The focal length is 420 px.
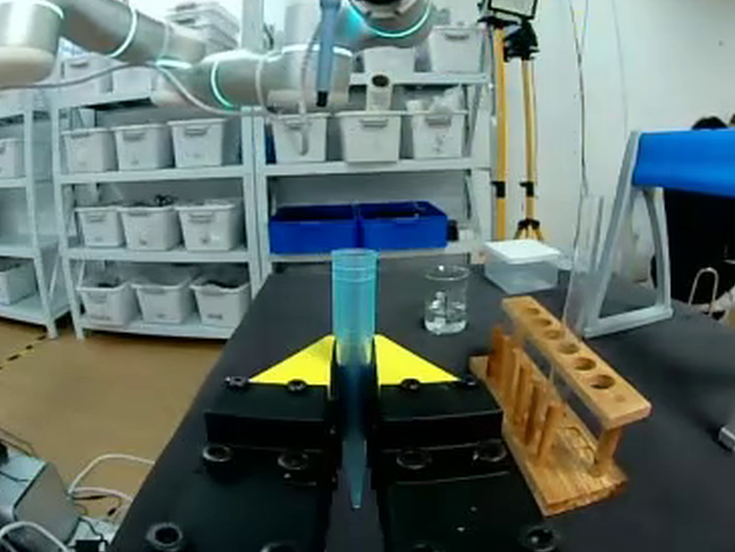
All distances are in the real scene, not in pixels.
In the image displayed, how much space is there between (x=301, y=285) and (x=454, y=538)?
773 mm

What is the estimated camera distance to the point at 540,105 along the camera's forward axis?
2.395 meters

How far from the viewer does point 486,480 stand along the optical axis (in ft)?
0.277

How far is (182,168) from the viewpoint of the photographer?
6.261 feet

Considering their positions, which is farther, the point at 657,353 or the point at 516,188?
the point at 516,188

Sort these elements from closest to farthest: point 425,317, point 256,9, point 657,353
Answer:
point 657,353 → point 425,317 → point 256,9

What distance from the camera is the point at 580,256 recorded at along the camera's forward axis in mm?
314

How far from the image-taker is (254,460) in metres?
0.090

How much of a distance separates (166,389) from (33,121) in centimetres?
182.5

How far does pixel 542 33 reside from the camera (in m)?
2.266

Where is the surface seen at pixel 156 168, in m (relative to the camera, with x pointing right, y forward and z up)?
(-1.075, 1.915, 0.507)

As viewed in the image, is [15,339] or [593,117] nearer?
[15,339]

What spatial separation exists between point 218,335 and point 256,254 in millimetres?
525

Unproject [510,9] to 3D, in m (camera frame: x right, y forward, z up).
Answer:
(0.676, 1.581, 1.183)

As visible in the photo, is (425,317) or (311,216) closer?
(425,317)

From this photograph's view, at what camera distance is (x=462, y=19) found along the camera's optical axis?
7.290ft

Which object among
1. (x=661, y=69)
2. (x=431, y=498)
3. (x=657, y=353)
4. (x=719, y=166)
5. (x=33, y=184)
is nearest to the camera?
(x=431, y=498)

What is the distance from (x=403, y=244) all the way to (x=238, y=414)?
6.283 ft

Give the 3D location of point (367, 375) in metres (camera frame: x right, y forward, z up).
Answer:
(0.000, 0.130, -0.031)

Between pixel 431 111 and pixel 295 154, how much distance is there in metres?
0.675

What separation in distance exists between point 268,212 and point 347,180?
554mm

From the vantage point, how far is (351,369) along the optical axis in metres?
0.129

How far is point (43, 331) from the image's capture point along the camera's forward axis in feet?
7.072
